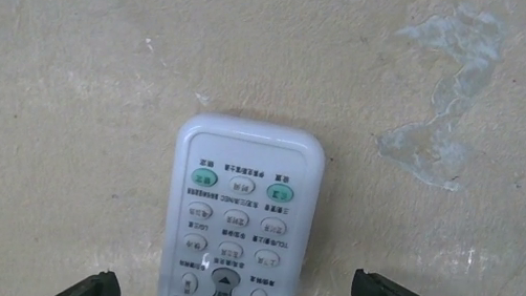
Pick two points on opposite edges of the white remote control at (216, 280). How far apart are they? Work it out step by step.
Real span ~ 4.8 cm
Edge pixels: (160, 271), (295, 294)
Span in pixels = sqrt((295 - 160)**2 + (294 - 271)**2) = 137 px
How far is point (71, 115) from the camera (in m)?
0.175
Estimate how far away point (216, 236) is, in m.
0.155
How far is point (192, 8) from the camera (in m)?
0.158
